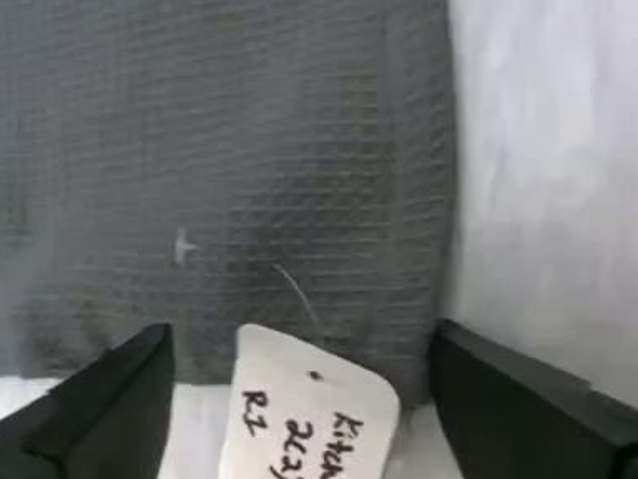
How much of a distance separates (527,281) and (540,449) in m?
0.045

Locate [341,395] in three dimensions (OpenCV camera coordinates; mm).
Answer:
(4, 33, 114)

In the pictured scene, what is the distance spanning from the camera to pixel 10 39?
0.479 feet

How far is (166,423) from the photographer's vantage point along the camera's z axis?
0.097 metres

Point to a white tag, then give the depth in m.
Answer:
[306, 438], 0.115 m

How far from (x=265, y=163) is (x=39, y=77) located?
0.247 ft

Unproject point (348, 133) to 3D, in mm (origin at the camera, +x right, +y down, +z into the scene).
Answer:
(6, -22, 115)

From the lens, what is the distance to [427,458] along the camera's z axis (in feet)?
0.376

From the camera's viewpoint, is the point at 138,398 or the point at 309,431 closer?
the point at 138,398

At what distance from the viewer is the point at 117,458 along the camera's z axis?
0.071m

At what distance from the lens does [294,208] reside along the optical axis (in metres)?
0.117

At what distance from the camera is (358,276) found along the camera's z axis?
0.115m

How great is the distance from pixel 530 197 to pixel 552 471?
0.058m

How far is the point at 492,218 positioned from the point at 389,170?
0.023 meters

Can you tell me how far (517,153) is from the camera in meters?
0.115

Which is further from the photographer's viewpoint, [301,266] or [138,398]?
[301,266]

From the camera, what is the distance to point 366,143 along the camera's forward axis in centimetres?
11.5
